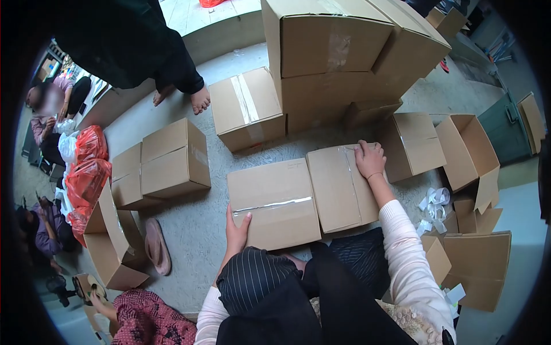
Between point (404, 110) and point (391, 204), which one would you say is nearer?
point (391, 204)

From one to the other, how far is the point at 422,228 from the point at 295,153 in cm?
65.2

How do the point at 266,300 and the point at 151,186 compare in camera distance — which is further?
the point at 151,186

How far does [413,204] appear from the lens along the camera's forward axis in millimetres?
624

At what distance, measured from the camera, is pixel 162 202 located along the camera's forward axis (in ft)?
2.085

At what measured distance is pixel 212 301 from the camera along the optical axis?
0.326 metres

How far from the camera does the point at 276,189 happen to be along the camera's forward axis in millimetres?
476

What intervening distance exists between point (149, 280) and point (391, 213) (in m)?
1.051

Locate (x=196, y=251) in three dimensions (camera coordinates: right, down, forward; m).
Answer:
(-0.361, 0.296, 0.614)

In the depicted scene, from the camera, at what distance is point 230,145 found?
0.595 meters

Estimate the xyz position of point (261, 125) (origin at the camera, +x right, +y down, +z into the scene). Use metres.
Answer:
(-0.072, -0.169, 0.532)

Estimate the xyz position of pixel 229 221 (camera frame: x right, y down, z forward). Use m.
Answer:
(-0.151, 0.114, 0.456)

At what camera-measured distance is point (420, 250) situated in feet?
0.819

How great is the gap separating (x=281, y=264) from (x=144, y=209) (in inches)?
29.92

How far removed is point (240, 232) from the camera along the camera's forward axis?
0.441 m

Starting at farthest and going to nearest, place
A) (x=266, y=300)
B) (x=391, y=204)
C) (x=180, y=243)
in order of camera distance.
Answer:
(x=180, y=243), (x=391, y=204), (x=266, y=300)

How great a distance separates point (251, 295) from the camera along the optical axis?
0.217 m

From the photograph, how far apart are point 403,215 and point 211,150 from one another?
0.703 metres

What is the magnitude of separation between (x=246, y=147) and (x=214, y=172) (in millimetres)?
162

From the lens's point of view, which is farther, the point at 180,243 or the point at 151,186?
the point at 180,243

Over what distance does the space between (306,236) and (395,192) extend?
456 mm

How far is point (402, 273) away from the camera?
234 millimetres

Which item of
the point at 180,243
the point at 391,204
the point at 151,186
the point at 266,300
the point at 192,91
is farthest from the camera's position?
the point at 192,91
